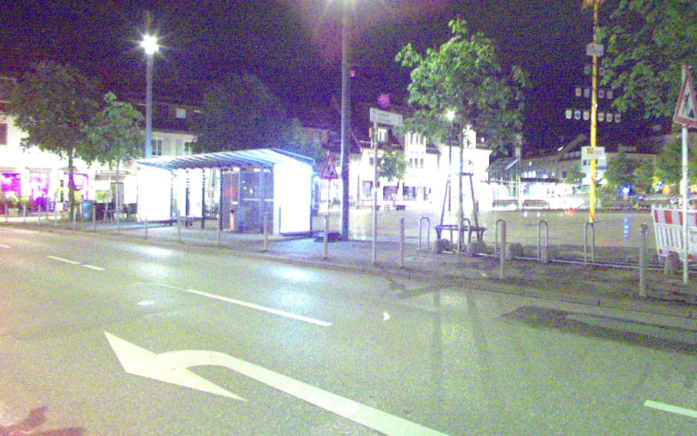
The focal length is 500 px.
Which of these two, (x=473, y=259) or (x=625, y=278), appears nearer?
(x=625, y=278)

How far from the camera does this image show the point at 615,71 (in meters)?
8.33

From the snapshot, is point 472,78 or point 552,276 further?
point 472,78

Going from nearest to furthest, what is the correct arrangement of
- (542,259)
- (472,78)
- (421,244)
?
(542,259) → (472,78) → (421,244)

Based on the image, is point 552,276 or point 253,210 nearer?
point 552,276

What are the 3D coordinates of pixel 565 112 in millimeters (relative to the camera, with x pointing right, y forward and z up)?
(9949, 22384, 4704)

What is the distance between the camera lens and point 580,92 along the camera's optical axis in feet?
73.6

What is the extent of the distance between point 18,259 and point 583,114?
22.2 m

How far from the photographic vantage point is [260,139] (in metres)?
32.5

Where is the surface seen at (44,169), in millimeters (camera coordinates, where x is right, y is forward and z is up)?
(-21523, 35174, 3344)

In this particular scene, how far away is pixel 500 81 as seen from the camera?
10.7m

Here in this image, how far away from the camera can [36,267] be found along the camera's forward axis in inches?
393

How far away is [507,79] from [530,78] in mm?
519

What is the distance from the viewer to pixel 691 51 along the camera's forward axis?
8.60 metres

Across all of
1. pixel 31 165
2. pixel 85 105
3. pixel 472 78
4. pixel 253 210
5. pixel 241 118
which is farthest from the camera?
pixel 31 165

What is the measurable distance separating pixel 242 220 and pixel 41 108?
14.7 metres

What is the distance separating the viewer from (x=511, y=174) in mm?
46643

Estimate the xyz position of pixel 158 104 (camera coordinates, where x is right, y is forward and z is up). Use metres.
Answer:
(-15.50, 40.08, 8.98)

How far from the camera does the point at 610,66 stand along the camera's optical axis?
829cm

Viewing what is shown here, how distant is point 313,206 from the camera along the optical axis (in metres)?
15.6

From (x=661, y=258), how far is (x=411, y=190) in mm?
52852

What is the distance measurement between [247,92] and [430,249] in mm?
25906

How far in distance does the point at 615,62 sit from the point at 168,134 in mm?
37731
